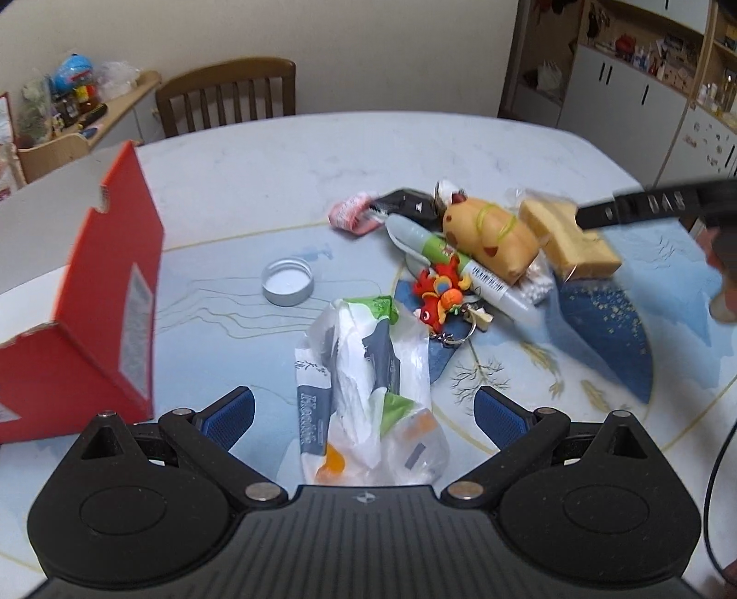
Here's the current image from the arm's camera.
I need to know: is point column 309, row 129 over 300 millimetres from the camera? Yes.
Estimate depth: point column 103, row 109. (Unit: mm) Roughly 556 millimetres.
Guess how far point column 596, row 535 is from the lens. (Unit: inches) About 1.5 inches from the camera.
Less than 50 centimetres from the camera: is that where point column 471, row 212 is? Yes.
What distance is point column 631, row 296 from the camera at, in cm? Close to 27.4 centimetres.
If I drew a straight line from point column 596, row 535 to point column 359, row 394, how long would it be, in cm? Approximately 11.9 centimetres.
